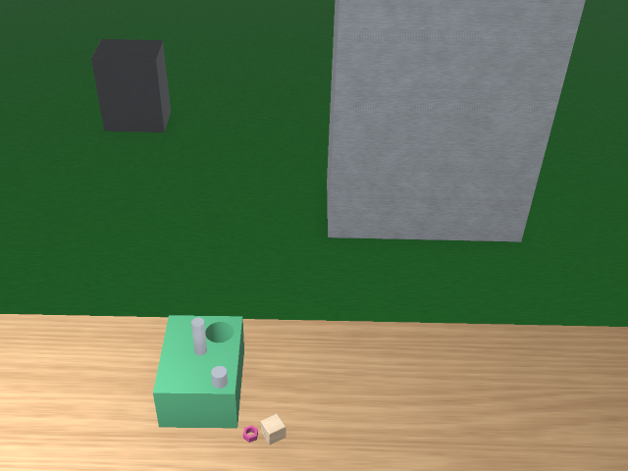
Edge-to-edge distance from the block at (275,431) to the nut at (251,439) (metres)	0.005
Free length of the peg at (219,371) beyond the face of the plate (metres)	0.022
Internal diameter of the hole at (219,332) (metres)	0.042
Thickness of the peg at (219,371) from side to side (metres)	0.021
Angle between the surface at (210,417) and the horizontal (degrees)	90
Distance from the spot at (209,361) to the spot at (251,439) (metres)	0.122
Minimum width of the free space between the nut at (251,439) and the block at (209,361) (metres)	0.012
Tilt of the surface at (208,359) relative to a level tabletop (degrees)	1
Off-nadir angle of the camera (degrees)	51
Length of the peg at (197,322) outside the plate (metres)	0.059
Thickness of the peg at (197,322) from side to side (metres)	0.018
